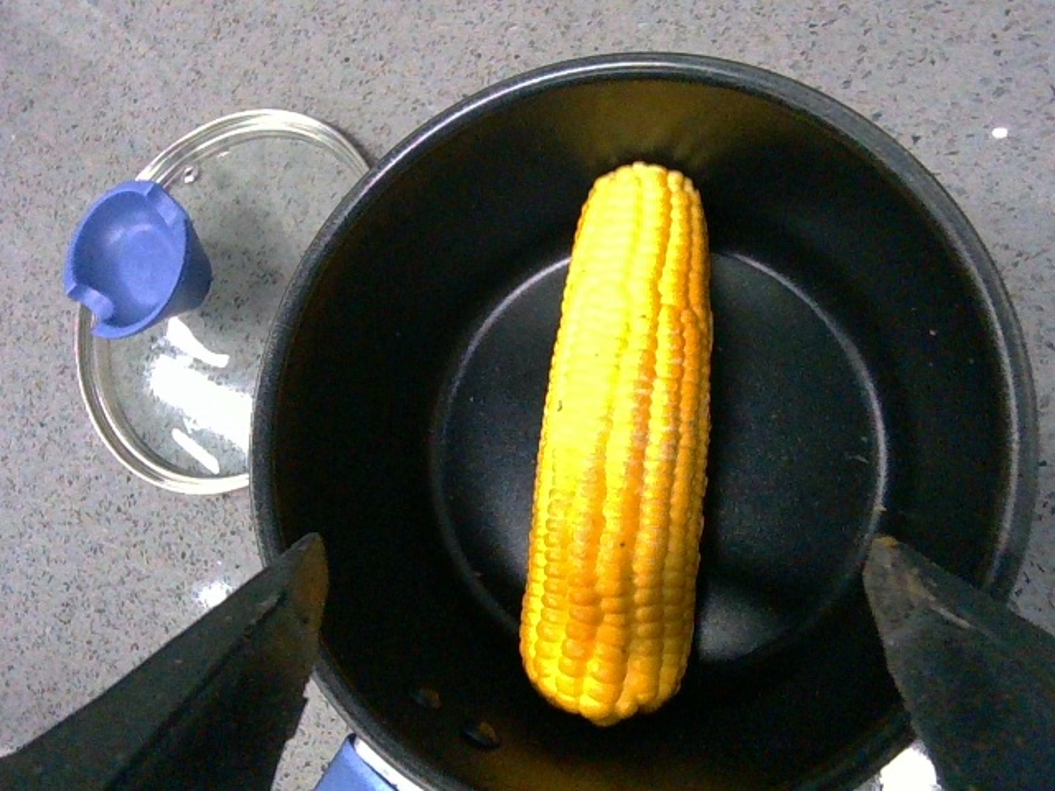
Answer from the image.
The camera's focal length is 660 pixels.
**gripper aperture needed for the corn?
Options: 4.7 centimeters | 10.3 centimeters**
4.7 centimeters

**The corn — how long is it?
Options: 8.7 centimeters | 15.5 centimeters**
15.5 centimeters

